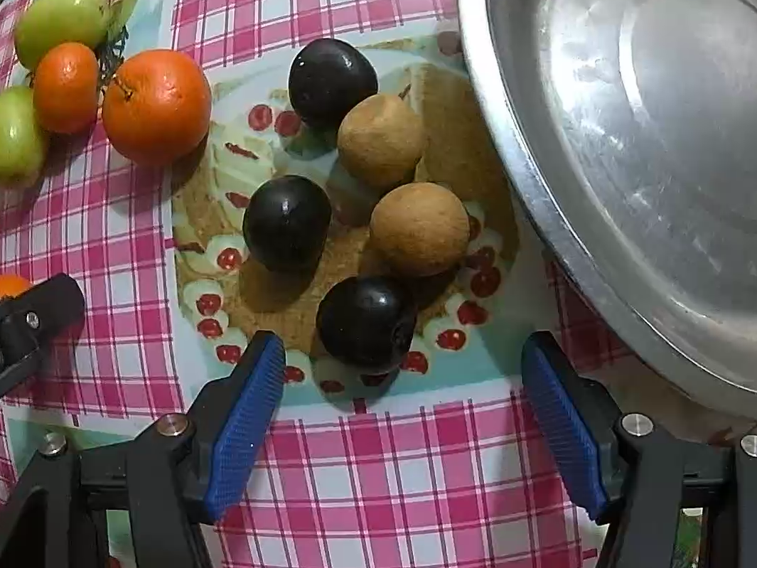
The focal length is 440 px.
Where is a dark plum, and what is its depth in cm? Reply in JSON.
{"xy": [367, 320], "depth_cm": 10.8}
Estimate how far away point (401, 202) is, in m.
0.112
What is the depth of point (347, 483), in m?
0.119
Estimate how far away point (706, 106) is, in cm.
13.0
